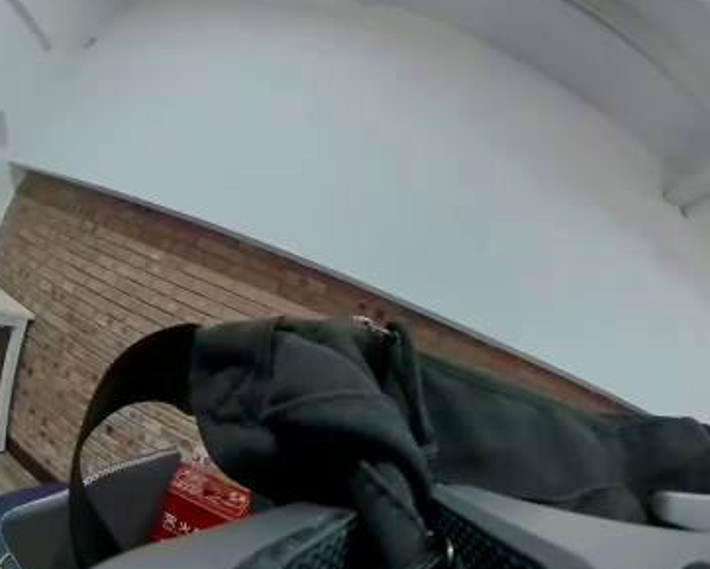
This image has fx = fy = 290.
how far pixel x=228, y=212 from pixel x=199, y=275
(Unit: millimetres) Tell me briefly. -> About 284 mm apart.
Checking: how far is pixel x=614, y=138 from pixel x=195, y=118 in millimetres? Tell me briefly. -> Approximately 2138 mm.
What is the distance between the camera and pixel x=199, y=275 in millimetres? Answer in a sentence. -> It's roughly 1151 mm from the lens.
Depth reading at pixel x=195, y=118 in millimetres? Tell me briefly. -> Close to 1191 mm.
